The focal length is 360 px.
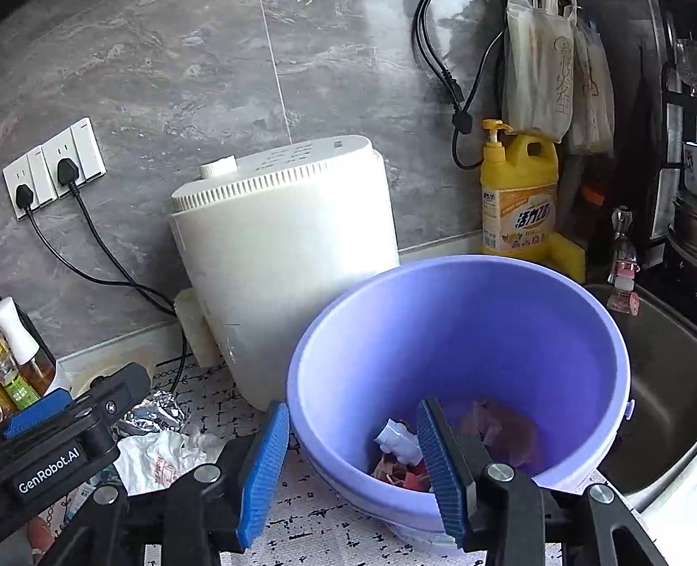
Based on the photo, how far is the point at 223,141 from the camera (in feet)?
1.403

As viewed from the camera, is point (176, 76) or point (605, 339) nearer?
point (605, 339)

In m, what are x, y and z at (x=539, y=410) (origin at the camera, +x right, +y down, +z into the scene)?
(0.152, 0.098, 0.241)

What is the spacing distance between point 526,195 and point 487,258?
0.313 m

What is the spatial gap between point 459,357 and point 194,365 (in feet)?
1.256

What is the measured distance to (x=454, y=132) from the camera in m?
0.463

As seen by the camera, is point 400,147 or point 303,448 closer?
point 303,448

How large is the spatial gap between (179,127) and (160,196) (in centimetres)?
9.8

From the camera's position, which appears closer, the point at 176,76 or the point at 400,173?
the point at 176,76

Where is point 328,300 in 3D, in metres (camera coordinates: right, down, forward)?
(-0.016, 0.015, 0.294)

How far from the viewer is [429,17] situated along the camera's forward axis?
409mm

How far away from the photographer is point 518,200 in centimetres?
48.8

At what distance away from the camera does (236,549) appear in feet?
0.191

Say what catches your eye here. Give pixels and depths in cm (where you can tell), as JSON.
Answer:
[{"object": "white scrap", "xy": [398, 438]}, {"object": "bucket", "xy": [467, 322], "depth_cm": 27.4}, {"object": "yellow detergent bottle", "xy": [518, 195], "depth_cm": 48.5}, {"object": "sink", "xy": [668, 391]}, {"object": "bag", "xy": [159, 455], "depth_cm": 28.5}]

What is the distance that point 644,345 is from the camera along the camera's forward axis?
0.421m

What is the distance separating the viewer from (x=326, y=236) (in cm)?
27.0

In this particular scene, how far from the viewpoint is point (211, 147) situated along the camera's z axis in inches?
16.76

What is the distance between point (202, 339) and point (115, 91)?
14.19 inches
